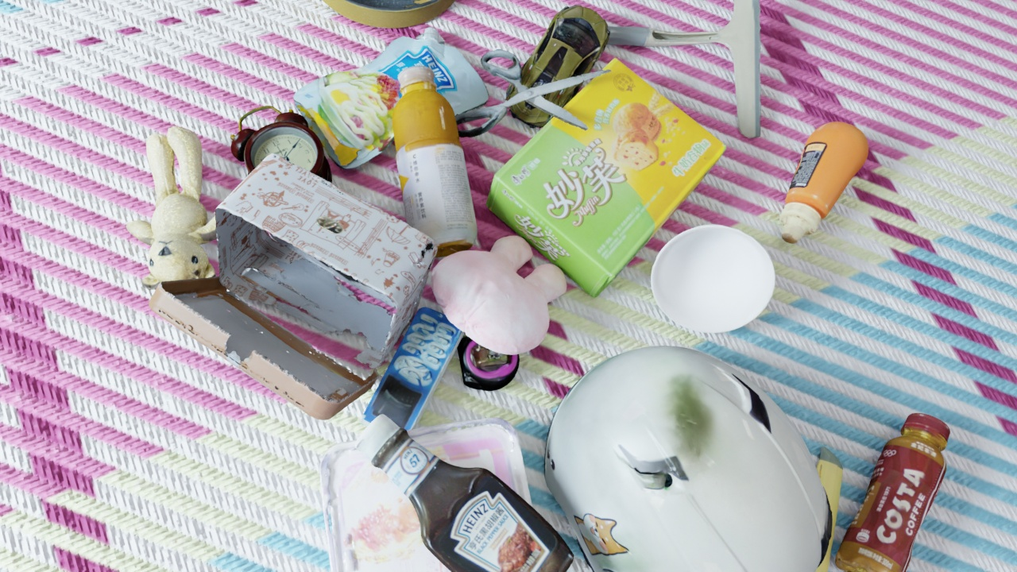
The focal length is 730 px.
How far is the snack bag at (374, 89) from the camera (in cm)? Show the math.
Edge pixels: (319, 137), (469, 63)
Real span ≈ 18.0 cm
Apparent span = √((469 − 319)² + (137 − 63)²) = 167 px
Depth = focal length × real span / apparent span = 730 × 18.0 / 167 = 78.7 cm
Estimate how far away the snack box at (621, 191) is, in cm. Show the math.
Edge pixels: (669, 100), (538, 250)
Real span ≈ 21.0 cm
Apparent span = √((669 − 538)² + (250 − 100)²) = 199 px
Depth = focal length × real span / apparent span = 730 × 21.0 / 199 = 77.0 cm
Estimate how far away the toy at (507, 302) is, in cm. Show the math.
Edge pixels: (431, 288), (566, 288)
Real span ≈ 12.9 cm
Apparent span = 566 − 431 = 135 px
Depth = focal length × real span / apparent span = 730 × 12.9 / 135 = 69.8 cm
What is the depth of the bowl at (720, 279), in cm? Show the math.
Edge pixels: (650, 279), (776, 279)
Real span ≈ 12.8 cm
Apparent span = 776 − 650 = 126 px
Depth = focal length × real span / apparent span = 730 × 12.8 / 126 = 74.2 cm
